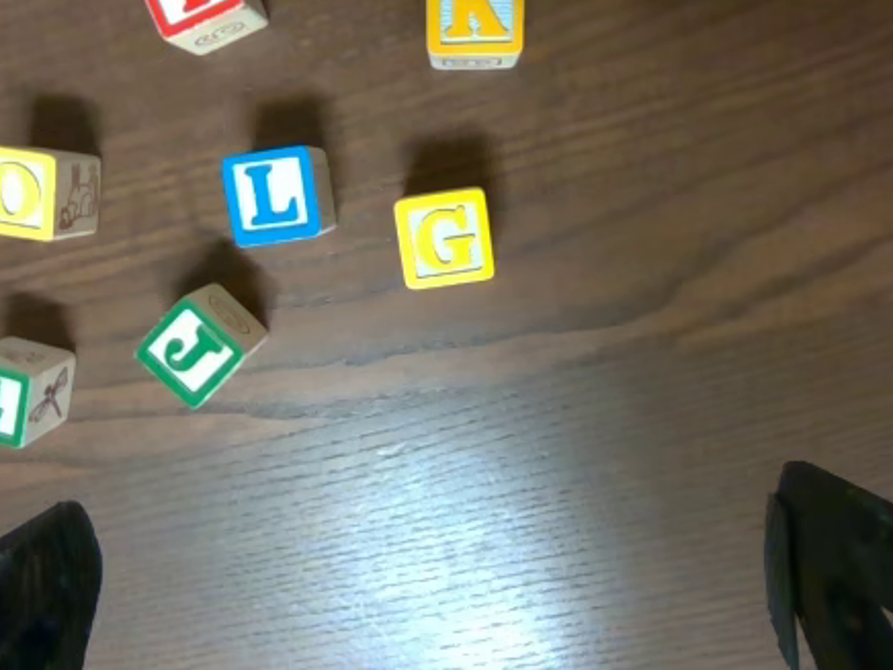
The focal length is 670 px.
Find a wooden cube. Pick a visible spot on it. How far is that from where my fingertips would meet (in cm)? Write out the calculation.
Where the fingertips would meet: at (411, 542), depth ≈ 9.5 cm
Wooden cube: at (13, 380), depth ≈ 23.9 cm
Forward = object depth - fingertip depth = 23.9 - 9.5 = 14.4 cm
Right of the fingertips ≈ -14.5 cm
Down from the fingertips ≈ -0.5 cm
Straight-line distance = √(forward² + right² + down²) = √(14.4² + (-14.5)² + (-0.5)²) = 20.4 cm
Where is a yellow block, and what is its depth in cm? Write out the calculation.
Position in the image: (445, 238)
Opposite edges: (438, 192), (451, 284)
Apparent span = √((451 - 438)² + (284 - 192)²) = 93 px
Real span ≈ 3.0 cm
Depth = focal length · real span / apparent span = 670 · 3.0 / 93 = 21.6 cm
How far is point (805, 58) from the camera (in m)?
0.230
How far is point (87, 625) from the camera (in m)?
0.092
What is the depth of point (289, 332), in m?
0.260
